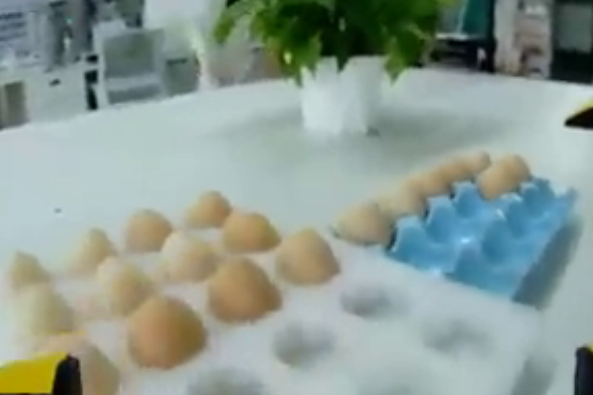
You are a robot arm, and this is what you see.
[request] Against the brown egg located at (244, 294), is the potted plant farther from or nearer to the camera? Reply farther or closer.
[reply] farther
[request] If the brown egg were picked up and set down at the potted plant, which way would it have moved across the image: left or right?
[reply] right
[request] Is the 2 cm opening of the gripper wide enough for the brown egg?
[reply] no
[request] Express, in the camera's frame, the shift needed to bring the blue egg tray located at (482, 242) to the location of the potted plant located at (344, 15): left/right, up/down, forward/back.
[reply] left 8.4 cm / up 26.2 cm / forward 30.9 cm
[request] Which way in the image, up or down, should the robot move the brown egg to put it at the potted plant?
[reply] up
